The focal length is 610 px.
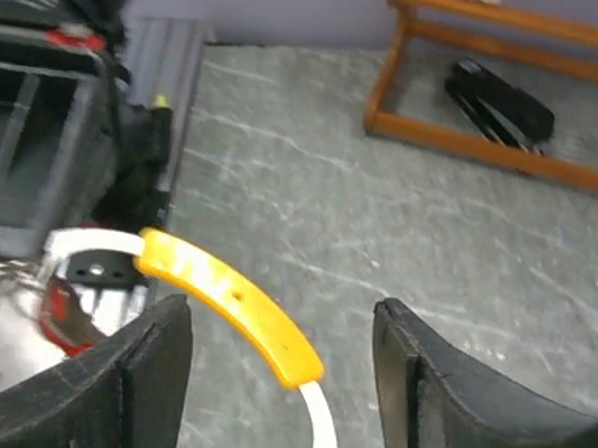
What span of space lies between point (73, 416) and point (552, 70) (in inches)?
30.84

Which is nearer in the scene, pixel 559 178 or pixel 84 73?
pixel 84 73

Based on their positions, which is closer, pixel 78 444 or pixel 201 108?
pixel 78 444

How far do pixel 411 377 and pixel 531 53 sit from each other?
74.6cm

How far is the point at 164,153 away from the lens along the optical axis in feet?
2.17

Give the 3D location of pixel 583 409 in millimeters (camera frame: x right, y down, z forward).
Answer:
(246, 161, 521)

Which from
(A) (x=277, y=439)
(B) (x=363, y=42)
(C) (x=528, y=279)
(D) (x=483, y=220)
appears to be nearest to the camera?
(A) (x=277, y=439)

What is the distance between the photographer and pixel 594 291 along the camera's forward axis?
1.921 feet

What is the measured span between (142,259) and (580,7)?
0.58 metres

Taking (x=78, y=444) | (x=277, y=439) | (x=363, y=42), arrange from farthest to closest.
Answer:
1. (x=363, y=42)
2. (x=277, y=439)
3. (x=78, y=444)

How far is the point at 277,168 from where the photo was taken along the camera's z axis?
26.42 inches

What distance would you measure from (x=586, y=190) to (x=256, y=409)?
418 millimetres

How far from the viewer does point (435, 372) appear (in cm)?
9.2

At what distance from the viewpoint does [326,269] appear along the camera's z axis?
599 millimetres

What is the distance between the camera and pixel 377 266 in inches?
23.69

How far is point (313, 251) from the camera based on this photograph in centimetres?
61.1

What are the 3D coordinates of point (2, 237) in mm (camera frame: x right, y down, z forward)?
(-96, 4, 199)

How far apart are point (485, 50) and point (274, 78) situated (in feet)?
0.87

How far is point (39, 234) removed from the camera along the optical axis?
0.20 m

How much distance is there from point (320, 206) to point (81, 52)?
0.42 meters

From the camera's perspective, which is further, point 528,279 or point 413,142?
point 413,142

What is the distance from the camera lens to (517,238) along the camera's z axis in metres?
0.62

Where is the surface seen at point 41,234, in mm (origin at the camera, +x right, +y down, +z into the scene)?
(-85, 3, 203)
